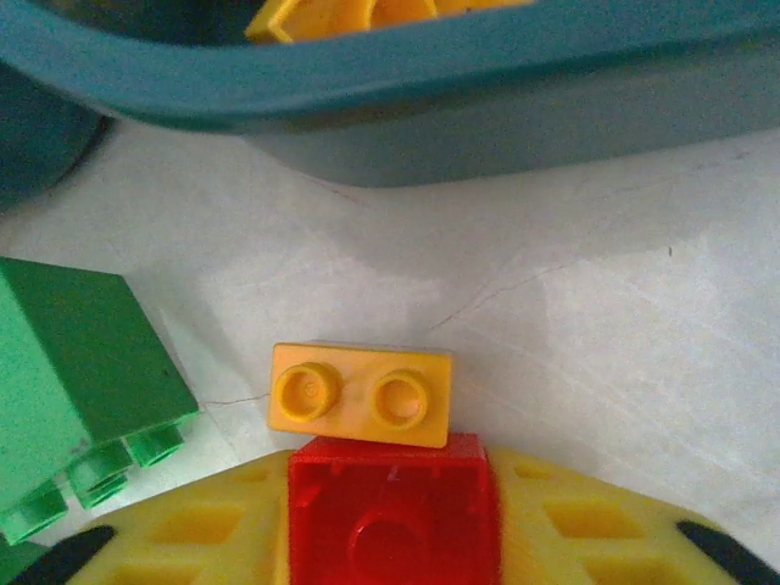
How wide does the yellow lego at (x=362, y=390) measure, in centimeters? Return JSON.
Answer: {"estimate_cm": 1.5}
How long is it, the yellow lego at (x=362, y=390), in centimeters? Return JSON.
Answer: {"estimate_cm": 3.0}
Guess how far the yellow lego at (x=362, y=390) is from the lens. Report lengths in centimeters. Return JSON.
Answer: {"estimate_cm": 8.1}
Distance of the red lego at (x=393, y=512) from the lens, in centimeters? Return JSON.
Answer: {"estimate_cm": 7.2}
